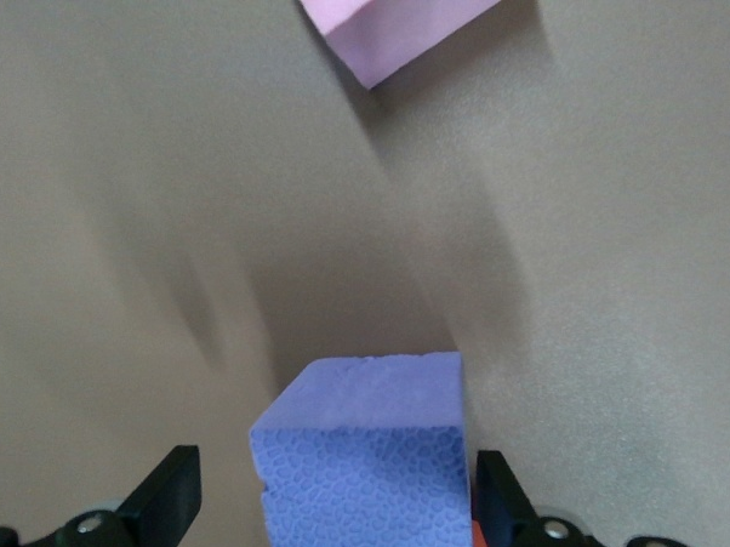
the pink cube at (x=377, y=36) left-right relation to gripper: Right
alignment offset from the gripper's centerline to the purple block at (x=358, y=449): 8 mm to the right, 24 mm up
Up/down to aim the fingers at the pink cube at (x=377, y=36) (camera frame): Up
